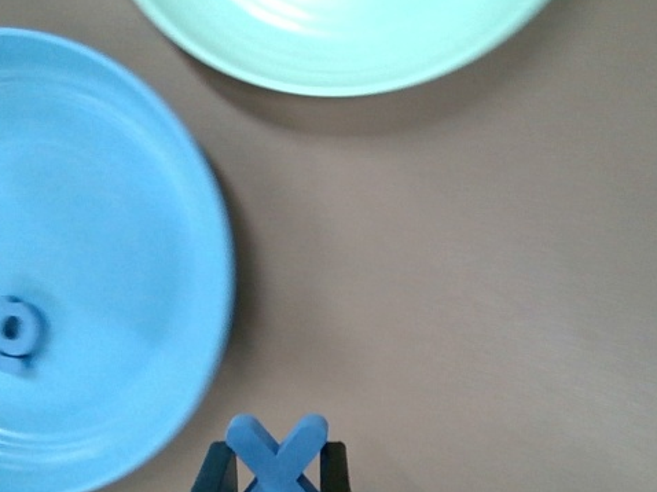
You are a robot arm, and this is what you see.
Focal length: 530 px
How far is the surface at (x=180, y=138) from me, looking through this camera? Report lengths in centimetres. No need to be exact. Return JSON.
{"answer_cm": 23}
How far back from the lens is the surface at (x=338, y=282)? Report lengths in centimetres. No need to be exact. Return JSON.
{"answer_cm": 24}
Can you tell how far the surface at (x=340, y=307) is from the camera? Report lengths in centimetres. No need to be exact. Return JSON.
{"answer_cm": 24}
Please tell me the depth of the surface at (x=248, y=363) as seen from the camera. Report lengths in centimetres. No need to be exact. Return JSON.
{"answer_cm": 24}
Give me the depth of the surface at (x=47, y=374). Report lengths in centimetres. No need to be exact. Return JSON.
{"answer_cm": 24}
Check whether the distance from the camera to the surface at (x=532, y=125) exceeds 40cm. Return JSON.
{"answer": false}
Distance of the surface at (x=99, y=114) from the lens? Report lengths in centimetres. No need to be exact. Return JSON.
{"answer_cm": 23}
